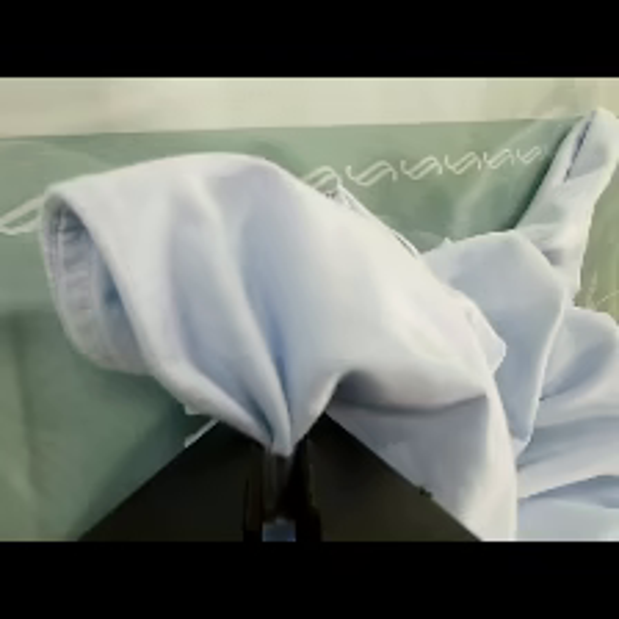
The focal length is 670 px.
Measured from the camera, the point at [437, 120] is 295 mm away.
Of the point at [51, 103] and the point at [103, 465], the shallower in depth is the point at [51, 103].
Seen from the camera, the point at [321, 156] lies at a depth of 247 mm.
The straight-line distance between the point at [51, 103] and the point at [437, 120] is 182 mm.
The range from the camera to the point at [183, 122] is 200 mm.
